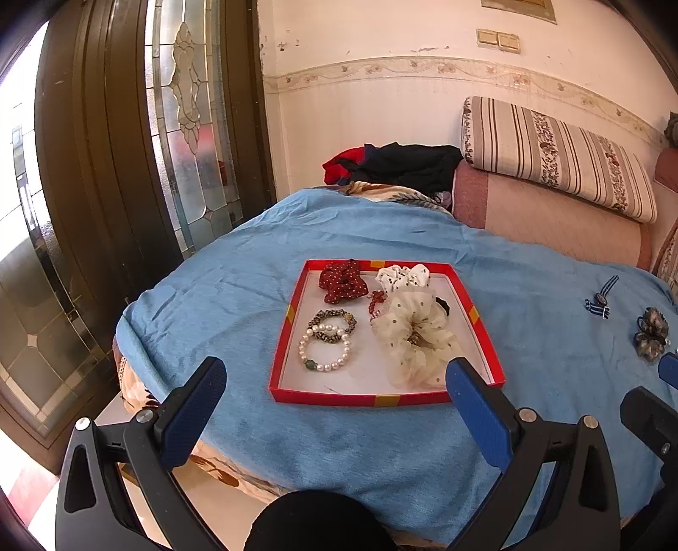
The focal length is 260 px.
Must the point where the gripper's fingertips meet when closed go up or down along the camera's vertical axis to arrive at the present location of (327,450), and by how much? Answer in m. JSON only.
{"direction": "down", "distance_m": 0.131}

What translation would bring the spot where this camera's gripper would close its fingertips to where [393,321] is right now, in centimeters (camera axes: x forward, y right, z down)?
(15.2, 6.3, 0.7)

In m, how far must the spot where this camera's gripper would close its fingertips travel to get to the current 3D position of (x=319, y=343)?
0.211

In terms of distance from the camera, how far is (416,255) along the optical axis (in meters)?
0.531

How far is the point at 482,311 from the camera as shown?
14.97 inches

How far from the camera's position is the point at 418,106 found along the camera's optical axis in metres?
0.813

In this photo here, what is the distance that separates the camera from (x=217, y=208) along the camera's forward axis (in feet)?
3.238

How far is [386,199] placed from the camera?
77.6cm

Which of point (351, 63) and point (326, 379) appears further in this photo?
point (351, 63)

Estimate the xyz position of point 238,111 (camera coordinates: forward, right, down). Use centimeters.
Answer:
(89.6, -43.1, -75.1)

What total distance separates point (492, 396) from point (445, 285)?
386mm

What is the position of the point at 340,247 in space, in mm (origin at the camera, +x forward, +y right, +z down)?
(571, 7, -80)

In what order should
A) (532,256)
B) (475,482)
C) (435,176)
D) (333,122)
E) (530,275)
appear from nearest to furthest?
(475,482)
(530,275)
(532,256)
(435,176)
(333,122)

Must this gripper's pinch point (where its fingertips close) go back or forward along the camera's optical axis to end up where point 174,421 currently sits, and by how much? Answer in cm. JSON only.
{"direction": "back", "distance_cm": 6.7}

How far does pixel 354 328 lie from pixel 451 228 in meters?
0.470

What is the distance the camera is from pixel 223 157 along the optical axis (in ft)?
3.056

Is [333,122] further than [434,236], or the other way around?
[333,122]

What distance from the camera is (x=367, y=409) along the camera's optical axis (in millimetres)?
256

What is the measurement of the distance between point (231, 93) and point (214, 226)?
0.598 meters

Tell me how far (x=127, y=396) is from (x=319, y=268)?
0.447 meters

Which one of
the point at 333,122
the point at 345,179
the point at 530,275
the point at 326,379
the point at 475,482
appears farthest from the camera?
the point at 333,122

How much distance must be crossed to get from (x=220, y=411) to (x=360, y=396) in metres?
0.167

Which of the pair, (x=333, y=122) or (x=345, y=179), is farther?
(x=333, y=122)

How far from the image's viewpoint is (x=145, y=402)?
1.058 feet

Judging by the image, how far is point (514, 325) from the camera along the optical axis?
34.7 cm

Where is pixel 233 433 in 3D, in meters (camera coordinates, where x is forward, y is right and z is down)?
(0.238, -0.115, 0.166)
